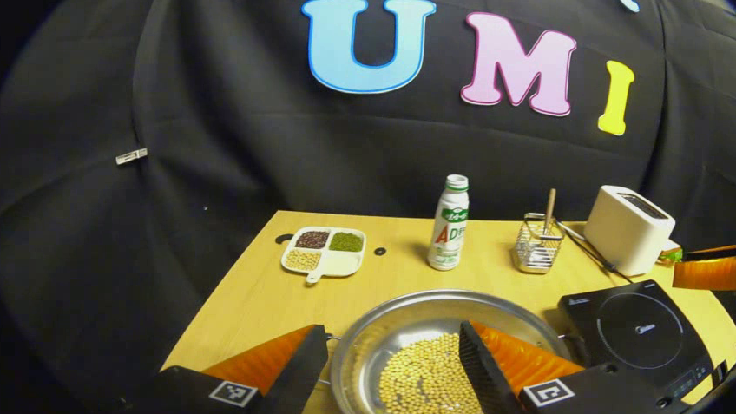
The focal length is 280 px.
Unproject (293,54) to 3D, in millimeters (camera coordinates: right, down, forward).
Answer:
(-196, -433, 586)

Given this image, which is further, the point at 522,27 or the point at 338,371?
the point at 522,27

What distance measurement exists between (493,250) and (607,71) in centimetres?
74.9

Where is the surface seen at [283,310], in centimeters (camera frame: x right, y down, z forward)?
(-13.9, 18.9, 40.8)

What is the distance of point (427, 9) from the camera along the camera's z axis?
519mm

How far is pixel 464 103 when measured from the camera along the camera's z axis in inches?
25.33

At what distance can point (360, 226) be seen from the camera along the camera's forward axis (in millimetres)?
679

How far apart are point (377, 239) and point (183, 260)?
2.023 ft

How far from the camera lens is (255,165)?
70.7 cm

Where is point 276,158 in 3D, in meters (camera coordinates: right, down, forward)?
(-0.245, -0.145, 0.702)

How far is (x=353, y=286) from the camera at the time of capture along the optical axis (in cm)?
47.6

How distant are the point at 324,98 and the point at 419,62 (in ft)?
0.850

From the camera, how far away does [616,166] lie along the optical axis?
2.199ft

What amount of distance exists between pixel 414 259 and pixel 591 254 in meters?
0.449

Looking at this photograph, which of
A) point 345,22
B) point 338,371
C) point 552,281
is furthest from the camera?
point 345,22

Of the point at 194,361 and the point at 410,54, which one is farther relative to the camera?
the point at 410,54

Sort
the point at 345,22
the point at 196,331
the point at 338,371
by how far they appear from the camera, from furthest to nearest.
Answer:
the point at 345,22, the point at 196,331, the point at 338,371

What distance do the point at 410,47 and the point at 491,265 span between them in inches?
23.91

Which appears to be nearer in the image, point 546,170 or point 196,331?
point 196,331

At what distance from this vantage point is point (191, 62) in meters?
0.559

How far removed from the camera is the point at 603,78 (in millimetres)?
532

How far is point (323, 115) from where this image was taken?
0.664 metres

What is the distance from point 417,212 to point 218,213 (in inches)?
23.47
